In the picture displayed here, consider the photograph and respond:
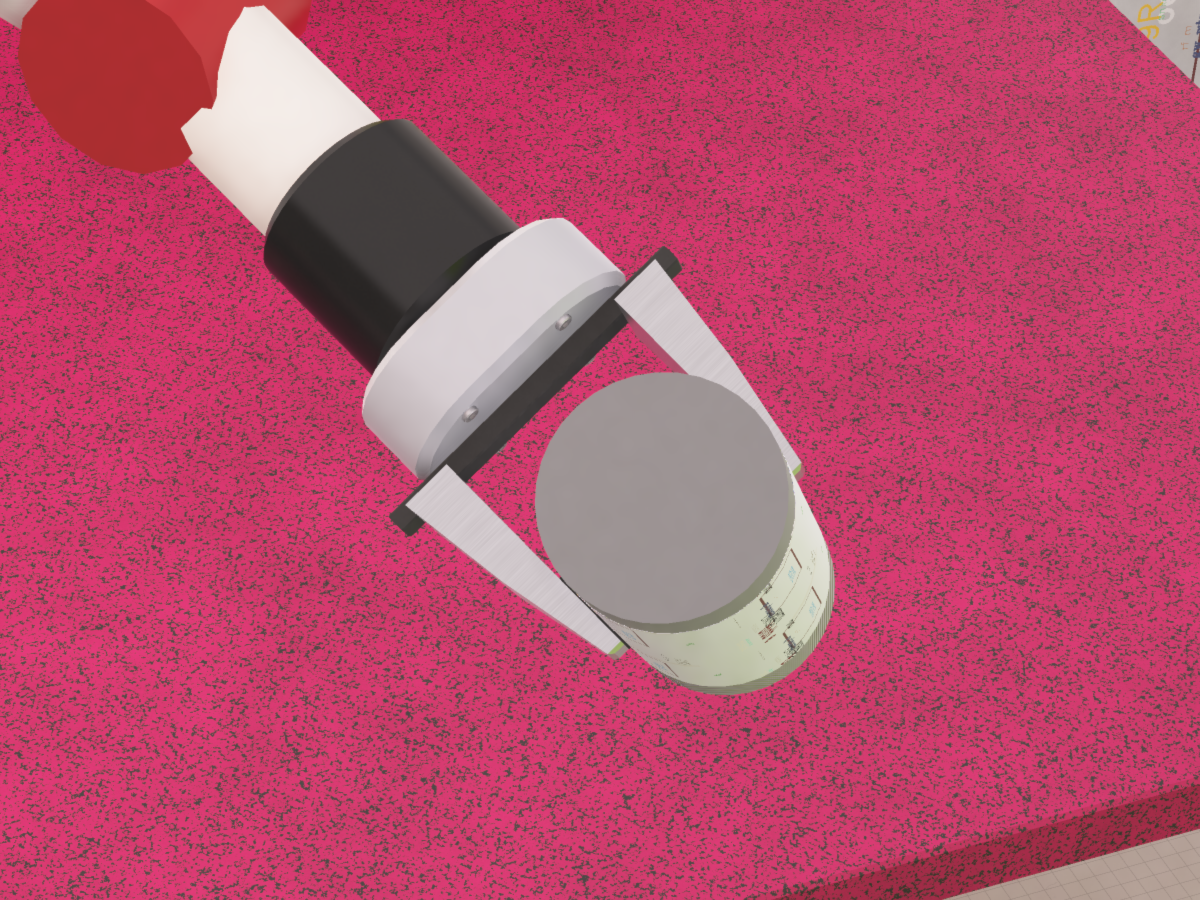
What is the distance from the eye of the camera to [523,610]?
1258 millimetres

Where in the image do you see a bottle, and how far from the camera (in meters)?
(686, 532), 0.705 meters

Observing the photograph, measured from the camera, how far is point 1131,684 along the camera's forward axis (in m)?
1.234

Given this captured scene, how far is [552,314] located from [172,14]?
13.0 cm

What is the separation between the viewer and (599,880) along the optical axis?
3.734 feet

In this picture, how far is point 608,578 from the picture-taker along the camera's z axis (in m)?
0.706

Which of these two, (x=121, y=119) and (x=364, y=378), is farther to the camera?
(x=364, y=378)

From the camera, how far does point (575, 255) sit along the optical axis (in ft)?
2.629

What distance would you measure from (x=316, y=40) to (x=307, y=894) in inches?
24.35

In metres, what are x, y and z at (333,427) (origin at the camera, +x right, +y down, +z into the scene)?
(-0.117, -0.010, 1.351)

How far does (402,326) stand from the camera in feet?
2.621

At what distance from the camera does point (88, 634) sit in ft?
4.059

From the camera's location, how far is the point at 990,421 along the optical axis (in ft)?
4.493

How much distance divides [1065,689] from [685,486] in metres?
0.555

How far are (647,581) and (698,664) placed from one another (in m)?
0.068

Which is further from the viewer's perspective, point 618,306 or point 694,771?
point 694,771

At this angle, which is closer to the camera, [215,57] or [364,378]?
[215,57]

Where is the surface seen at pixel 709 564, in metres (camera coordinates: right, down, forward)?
(0.025, 0.026, 0.703)
